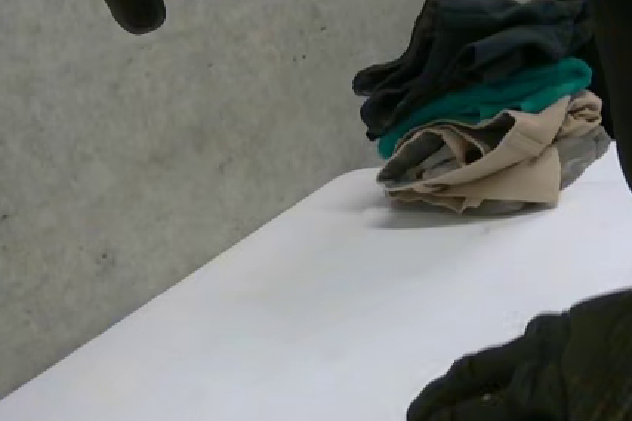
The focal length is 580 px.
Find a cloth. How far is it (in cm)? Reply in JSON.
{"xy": [468, 40], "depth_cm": 57.7}
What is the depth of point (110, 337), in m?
0.65
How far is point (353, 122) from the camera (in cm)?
105.0
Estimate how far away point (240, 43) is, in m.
0.87
